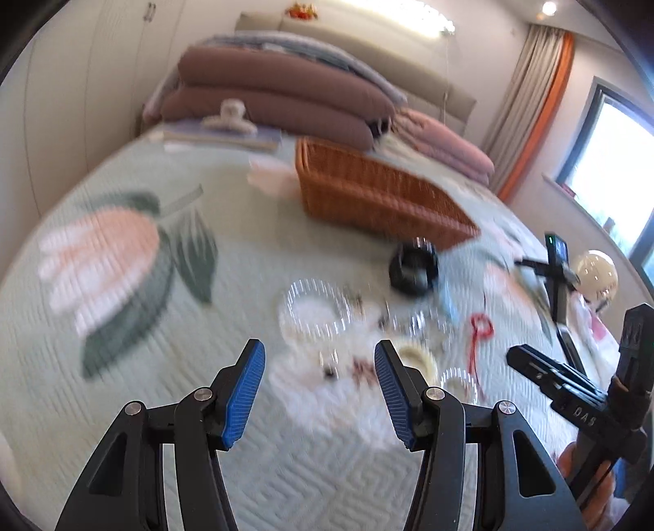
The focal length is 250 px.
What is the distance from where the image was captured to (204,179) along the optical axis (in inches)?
12.44

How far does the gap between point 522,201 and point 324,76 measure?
2010 mm

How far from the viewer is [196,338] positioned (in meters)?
0.164

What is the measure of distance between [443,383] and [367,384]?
3.19 inches

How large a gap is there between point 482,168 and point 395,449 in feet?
5.484

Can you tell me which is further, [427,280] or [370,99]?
[370,99]

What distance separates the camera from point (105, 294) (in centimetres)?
15.3

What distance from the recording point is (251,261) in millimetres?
233

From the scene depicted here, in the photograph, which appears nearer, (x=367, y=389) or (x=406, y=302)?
(x=367, y=389)

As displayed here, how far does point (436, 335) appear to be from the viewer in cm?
23.9

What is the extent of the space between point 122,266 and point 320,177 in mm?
220

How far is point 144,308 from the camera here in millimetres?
163

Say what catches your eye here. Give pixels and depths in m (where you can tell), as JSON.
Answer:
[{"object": "red cord", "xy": [478, 331]}, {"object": "brown wicker basket", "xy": [380, 196], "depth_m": 0.270}, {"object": "cream ring", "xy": [417, 355]}, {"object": "black band", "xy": [414, 268]}]

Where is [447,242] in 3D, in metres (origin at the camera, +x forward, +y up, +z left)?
(0.336, 0.054, -0.184)

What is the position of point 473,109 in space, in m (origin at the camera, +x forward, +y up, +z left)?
(1.469, 1.426, -1.262)

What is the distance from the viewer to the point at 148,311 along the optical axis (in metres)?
0.163

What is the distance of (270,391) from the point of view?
0.508 ft

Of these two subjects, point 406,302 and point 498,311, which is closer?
point 406,302
